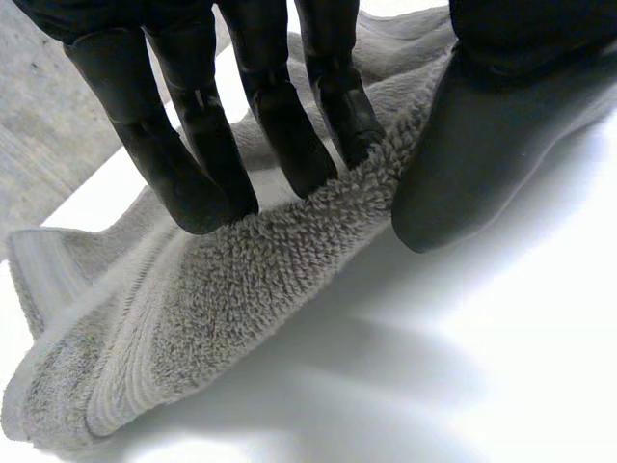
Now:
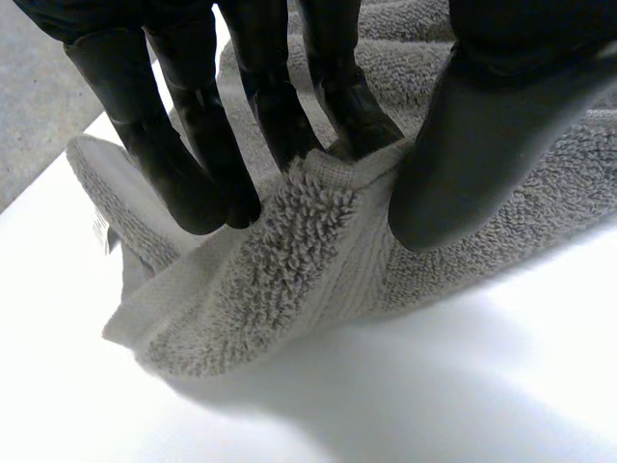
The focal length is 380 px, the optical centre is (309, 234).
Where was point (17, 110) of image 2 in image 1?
out of view
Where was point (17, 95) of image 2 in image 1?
out of view
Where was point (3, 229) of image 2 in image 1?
out of view
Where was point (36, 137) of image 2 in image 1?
out of view
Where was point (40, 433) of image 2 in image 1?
out of view
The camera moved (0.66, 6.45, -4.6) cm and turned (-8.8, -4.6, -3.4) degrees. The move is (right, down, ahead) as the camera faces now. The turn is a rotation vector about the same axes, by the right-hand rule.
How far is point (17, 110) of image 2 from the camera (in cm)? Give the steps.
Match in image 1: out of view, so can't triangulate
Depth by eye ≈ 53.3 cm
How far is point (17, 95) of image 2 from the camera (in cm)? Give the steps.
Match in image 1: out of view, so can't triangulate
Depth by eye ≈ 53.0 cm
